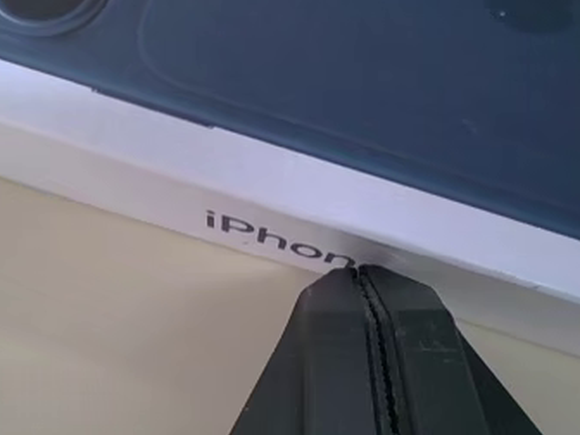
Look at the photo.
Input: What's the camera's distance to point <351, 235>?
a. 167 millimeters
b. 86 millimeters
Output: b
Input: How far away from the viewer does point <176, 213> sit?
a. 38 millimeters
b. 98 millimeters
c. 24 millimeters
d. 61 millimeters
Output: b
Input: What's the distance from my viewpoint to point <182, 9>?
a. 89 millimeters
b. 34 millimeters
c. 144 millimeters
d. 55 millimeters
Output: a
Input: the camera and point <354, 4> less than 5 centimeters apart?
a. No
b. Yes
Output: a
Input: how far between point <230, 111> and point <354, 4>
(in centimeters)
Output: 2.3 centimeters
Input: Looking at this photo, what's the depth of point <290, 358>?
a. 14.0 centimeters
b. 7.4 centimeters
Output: b
